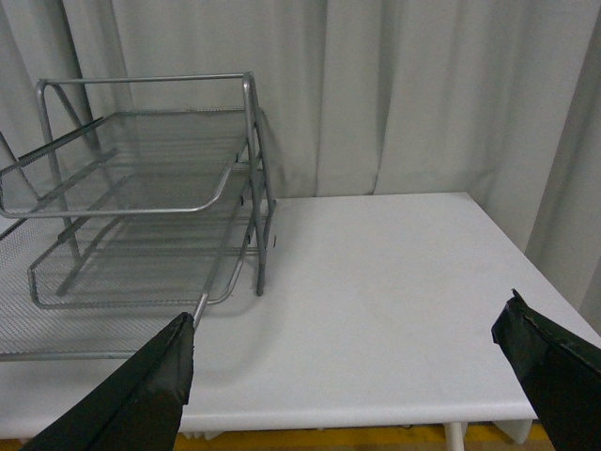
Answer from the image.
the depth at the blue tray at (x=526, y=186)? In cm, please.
Not in view.

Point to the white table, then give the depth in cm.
(x=394, y=283), 52.7 cm

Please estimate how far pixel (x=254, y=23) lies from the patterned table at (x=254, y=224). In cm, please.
Not visible.

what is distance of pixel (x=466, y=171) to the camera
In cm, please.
Around 73.0 cm.

